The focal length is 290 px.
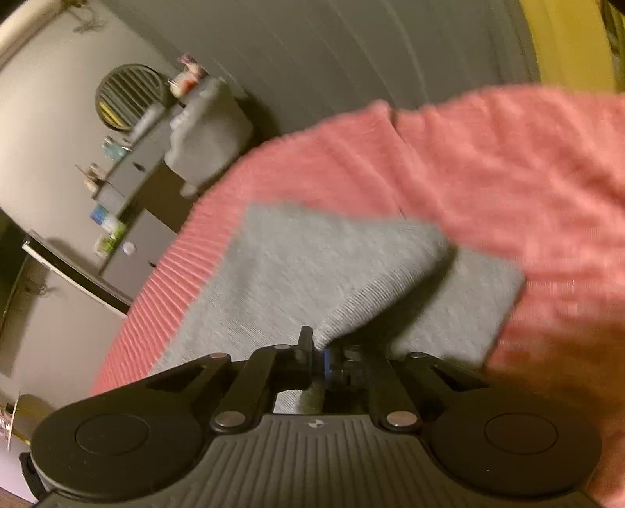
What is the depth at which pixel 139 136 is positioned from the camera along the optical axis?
115.3 cm

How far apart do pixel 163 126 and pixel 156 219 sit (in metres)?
0.47

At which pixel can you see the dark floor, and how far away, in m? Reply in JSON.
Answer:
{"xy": [351, 58], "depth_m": 0.811}

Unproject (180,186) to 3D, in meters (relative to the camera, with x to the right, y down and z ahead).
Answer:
(-0.690, -0.396, 1.348)

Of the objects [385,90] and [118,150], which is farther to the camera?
[118,150]

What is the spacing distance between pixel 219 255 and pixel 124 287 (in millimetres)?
1210

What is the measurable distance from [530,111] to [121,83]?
77.42 inches

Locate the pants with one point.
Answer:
(312, 269)

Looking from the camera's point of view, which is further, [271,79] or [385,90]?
[271,79]

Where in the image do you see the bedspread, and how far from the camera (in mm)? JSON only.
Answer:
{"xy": [508, 164], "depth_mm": 162}

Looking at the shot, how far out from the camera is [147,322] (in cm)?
40.5

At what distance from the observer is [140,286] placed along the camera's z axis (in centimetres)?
127.3

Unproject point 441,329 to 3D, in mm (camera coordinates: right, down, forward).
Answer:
(61, 32, 133)

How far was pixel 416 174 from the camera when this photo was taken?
0.691 feet

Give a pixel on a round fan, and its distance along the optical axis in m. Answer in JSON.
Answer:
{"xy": [130, 95], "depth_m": 1.286}

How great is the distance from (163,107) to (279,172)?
1.28 metres

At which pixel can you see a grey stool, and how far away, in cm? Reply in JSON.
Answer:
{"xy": [206, 132], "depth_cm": 109.8}

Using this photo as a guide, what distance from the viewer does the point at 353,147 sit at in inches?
11.01

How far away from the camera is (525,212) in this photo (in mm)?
138

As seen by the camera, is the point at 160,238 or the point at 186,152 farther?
the point at 160,238

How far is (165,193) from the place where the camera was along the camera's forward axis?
1.31 metres

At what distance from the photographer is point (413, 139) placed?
0.23m
